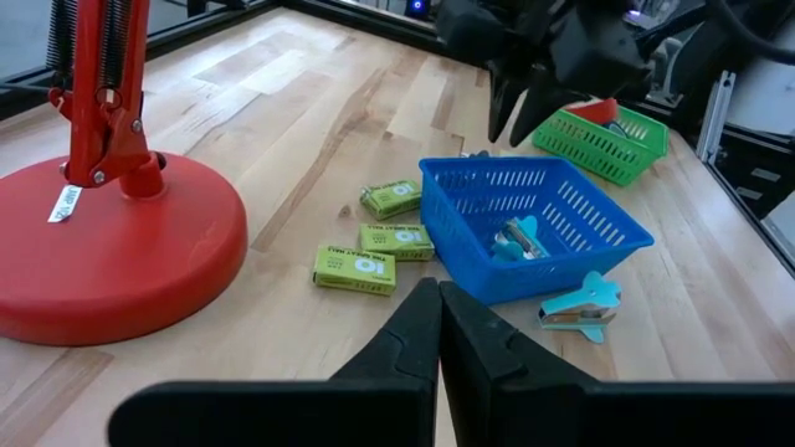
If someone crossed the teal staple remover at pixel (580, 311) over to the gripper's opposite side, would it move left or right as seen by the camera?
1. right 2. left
2
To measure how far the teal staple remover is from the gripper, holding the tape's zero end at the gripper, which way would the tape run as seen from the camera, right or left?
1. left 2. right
2
